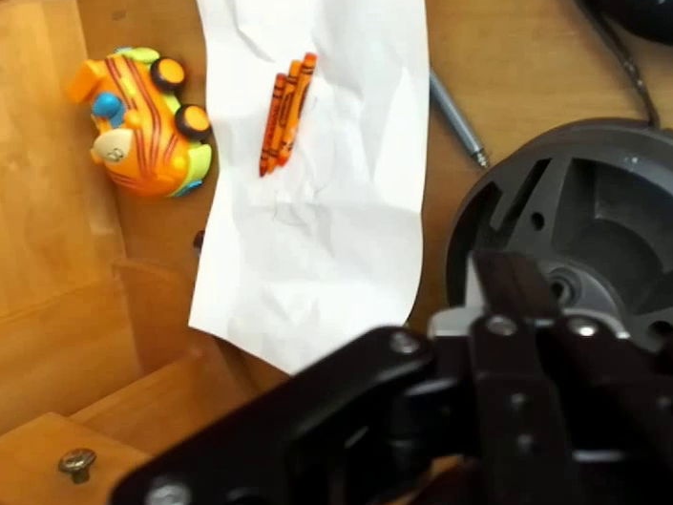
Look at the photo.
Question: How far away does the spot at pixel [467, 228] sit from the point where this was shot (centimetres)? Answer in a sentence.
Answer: The range from the camera to the spot at pixel [467, 228] is 38.2 centimetres.

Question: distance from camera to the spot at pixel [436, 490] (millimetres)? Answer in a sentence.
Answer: The spot at pixel [436, 490] appears at a camera distance of 92 millimetres.

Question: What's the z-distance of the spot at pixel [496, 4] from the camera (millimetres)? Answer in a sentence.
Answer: The depth of the spot at pixel [496, 4] is 391 millimetres.

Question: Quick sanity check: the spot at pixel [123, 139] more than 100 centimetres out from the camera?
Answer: No

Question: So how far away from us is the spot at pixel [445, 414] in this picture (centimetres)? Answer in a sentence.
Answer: The spot at pixel [445, 414] has a depth from the camera of 12.5 centimetres.

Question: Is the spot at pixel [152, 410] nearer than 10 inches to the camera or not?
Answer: No

